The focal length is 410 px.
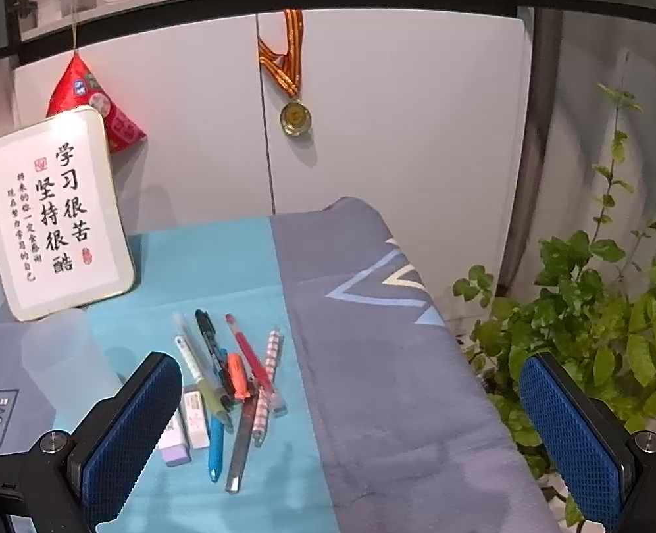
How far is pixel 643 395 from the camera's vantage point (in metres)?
0.477

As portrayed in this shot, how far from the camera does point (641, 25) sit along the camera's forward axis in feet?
1.406

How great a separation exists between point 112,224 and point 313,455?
0.363 meters

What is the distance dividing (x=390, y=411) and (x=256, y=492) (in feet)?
0.429

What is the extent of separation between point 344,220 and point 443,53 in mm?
384

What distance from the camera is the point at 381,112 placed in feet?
2.369

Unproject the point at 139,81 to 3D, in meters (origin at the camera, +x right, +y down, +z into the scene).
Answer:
(-0.349, -0.328, 0.626)

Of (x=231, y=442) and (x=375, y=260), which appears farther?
(x=375, y=260)

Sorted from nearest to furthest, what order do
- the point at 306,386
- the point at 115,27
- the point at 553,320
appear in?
the point at 306,386, the point at 553,320, the point at 115,27

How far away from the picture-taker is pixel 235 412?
33.4 centimetres

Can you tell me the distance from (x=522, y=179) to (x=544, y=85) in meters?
0.225

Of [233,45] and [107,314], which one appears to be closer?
[107,314]

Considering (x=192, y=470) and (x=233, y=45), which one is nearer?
(x=192, y=470)

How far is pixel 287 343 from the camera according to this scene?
40.3cm

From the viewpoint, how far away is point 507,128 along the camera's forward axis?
0.765 m

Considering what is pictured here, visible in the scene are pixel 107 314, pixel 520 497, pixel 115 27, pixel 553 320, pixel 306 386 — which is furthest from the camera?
pixel 115 27

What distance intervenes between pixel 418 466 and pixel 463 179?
676mm

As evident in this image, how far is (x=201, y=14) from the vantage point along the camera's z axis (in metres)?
0.600

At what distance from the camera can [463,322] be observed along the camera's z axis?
105.4cm

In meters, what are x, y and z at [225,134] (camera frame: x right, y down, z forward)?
(-0.194, -0.243, 0.713)

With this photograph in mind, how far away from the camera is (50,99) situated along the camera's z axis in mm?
553

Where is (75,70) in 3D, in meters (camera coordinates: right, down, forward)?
(-0.454, -0.333, 0.555)

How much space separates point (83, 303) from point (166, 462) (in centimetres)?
27.1
